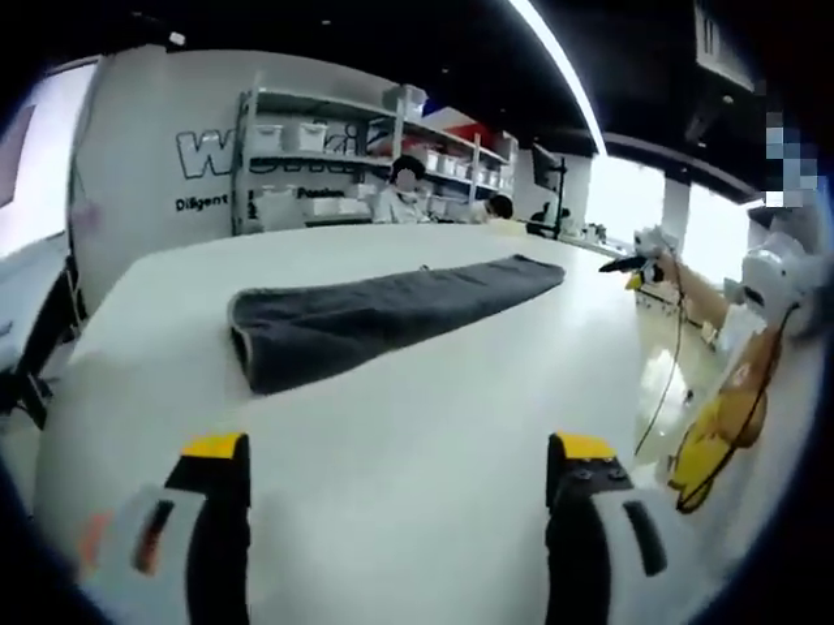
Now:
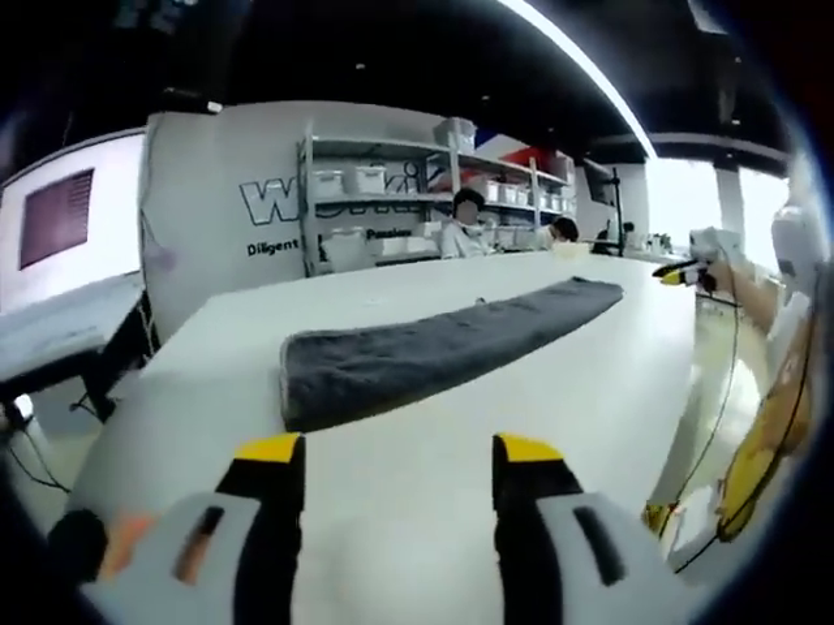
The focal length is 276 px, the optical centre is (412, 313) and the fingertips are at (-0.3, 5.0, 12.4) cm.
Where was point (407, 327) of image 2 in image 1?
[352, 288]
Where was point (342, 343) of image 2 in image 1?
[289, 300]
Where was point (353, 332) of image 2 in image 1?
[299, 291]
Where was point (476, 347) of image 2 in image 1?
[423, 311]
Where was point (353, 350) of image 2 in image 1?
[302, 309]
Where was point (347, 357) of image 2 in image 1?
[297, 314]
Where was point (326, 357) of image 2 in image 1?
[275, 314]
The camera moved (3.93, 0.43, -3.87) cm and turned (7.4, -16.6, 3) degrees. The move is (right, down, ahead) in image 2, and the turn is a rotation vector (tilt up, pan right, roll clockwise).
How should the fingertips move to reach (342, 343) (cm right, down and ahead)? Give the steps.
In image 1: (289, 300)
Lens distortion: too large to triangulate
Depth ≈ 32.9 cm
Right of the camera ≈ -8.6 cm
Down from the camera ≈ 3.6 cm
Offset = (right, down, depth) − fingertips = (-8.6, 3.6, 32.9) − (-0.3, 5.0, 12.4) = (-8.3, -1.4, 20.5) cm
Between the fingers? no
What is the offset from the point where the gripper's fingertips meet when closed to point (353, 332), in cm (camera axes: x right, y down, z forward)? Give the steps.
In image 1: (299, 291)
Lens distortion: too large to triangulate
Depth ≈ 35.4 cm
Right of the camera = (x − centre x) × depth ÷ focal length = (353 − 412) × 35.4 ÷ 276 = -7.6 cm
Down from the camera = (y − centre y) × depth ÷ focal length = (332 − 313) × 35.4 ÷ 276 = 2.4 cm
Offset = (right, down, depth) − fingertips = (-7.6, 2.4, 35.4) − (-0.3, 5.0, 12.4) = (-7.3, -2.6, 23.0) cm
Between the fingers? no
